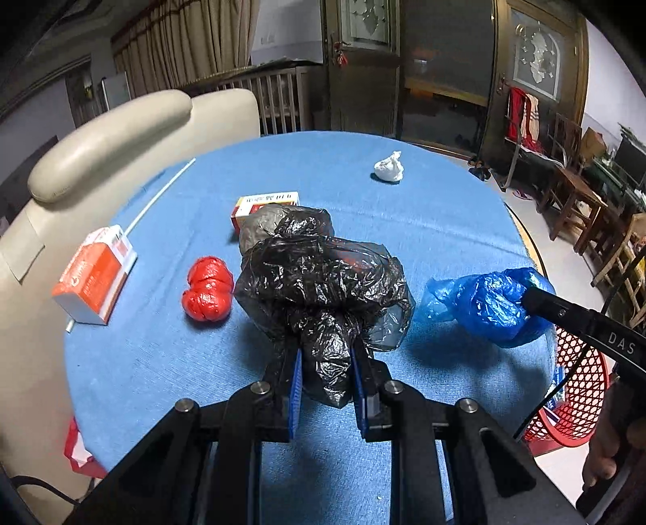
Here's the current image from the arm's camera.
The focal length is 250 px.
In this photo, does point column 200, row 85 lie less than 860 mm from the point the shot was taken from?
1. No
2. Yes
1
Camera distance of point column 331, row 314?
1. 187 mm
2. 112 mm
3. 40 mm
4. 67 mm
2
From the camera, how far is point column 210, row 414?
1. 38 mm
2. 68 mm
2
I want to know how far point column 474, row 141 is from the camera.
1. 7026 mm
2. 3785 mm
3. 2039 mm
3
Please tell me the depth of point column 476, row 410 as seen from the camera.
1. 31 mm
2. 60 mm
2
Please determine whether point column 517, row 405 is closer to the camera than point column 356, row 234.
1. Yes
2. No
1
